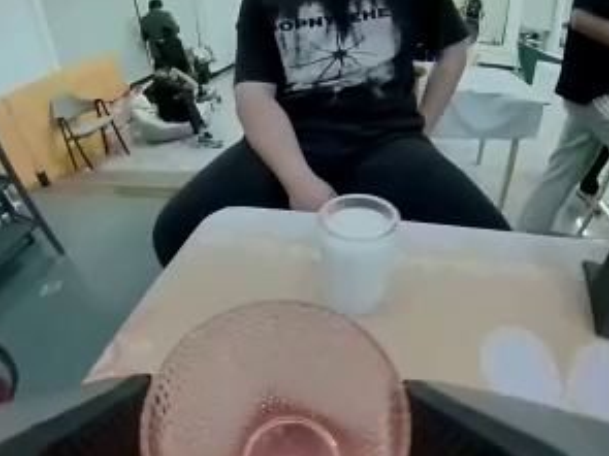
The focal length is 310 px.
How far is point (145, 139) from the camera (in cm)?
312.1
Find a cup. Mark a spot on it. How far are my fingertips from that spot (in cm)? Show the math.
Where the fingertips would meet: pixel (261, 368), depth ≈ 10.7 cm
Cup: pixel (358, 228), depth ≈ 20.5 cm
Ahead = object depth - fingertip depth = 20.5 - 10.7 = 9.8 cm
Right of the fingertips ≈ 5.9 cm
Down from the fingertips ≈ -4.9 cm
Total distance = √(ahead² + right² + down²) = √(9.8² + 5.9² + (-4.9)²) = 12.4 cm
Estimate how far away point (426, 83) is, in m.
0.712
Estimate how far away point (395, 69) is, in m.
0.598
